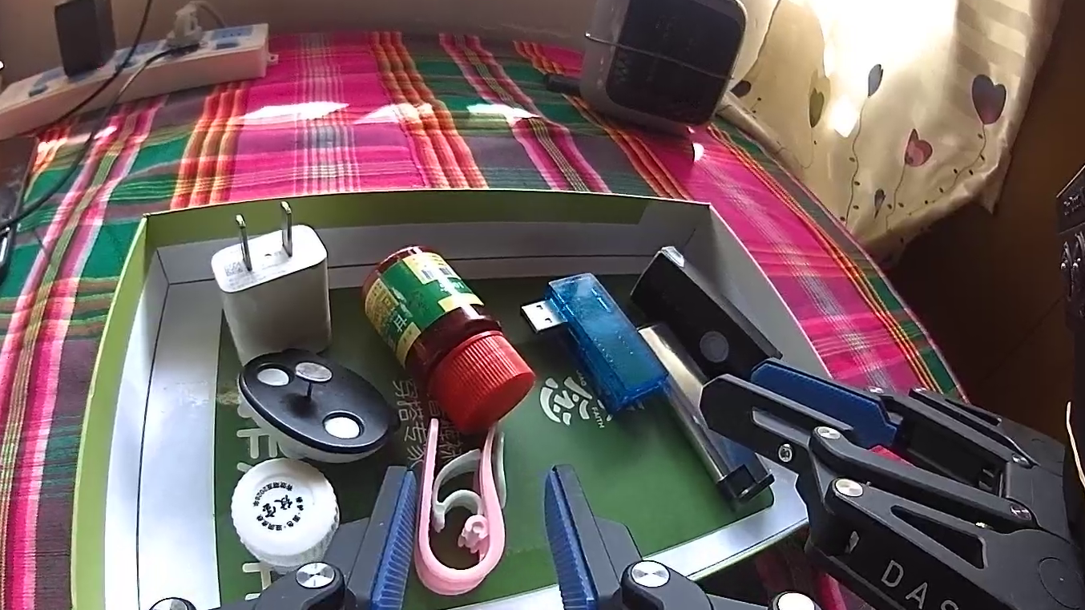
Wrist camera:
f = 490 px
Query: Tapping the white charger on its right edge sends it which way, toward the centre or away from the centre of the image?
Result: away from the centre
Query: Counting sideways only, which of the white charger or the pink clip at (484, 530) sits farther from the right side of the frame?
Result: the white charger
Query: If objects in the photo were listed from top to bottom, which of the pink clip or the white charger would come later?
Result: the pink clip
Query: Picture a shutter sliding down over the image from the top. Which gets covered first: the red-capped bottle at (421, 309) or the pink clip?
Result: the red-capped bottle
